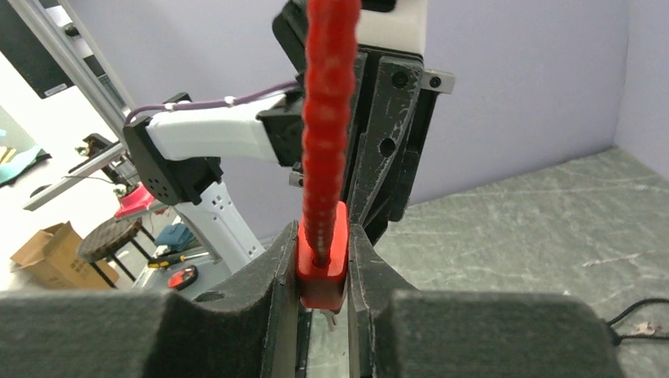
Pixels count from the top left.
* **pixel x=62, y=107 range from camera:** 242 cm
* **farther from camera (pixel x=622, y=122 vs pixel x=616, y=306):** pixel x=622, y=122
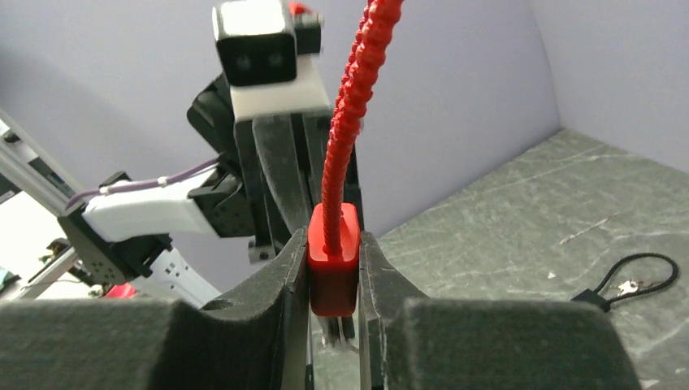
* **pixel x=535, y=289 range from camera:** 54 cm
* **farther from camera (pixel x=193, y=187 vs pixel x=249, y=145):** pixel x=193, y=187
